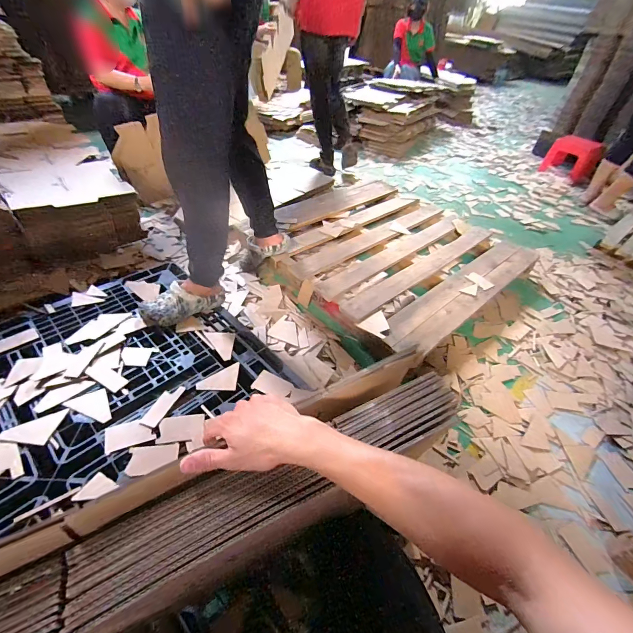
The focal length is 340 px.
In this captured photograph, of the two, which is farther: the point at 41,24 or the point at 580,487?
the point at 41,24

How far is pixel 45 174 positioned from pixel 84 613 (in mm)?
1377

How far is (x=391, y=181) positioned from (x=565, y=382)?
5.180ft

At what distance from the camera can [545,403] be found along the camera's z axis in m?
1.09

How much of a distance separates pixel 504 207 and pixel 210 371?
191.4cm

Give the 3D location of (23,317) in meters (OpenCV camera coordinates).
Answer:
(-0.847, 0.004, 0.978)

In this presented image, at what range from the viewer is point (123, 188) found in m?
1.19

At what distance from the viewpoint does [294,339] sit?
3.575ft

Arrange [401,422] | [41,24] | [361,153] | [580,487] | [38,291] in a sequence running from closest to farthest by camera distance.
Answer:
[401,422]
[580,487]
[38,291]
[41,24]
[361,153]

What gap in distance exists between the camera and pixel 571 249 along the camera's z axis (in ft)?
5.94

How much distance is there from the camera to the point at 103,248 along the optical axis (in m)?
1.21

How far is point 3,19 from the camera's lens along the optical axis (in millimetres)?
1511

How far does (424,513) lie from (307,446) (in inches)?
5.06

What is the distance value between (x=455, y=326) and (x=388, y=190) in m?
0.96

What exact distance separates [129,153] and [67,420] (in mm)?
1391

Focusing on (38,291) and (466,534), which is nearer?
(466,534)

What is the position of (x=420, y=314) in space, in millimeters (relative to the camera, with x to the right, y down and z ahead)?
(343, -6, 1113)

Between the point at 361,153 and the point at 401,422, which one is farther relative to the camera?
the point at 361,153

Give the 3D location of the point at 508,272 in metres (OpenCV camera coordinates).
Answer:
(0.787, -0.181, 1.389)

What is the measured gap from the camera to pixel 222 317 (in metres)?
1.05

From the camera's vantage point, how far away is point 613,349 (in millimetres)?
1270

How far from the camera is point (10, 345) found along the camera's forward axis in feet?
2.96

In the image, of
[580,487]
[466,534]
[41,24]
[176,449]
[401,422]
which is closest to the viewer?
[466,534]
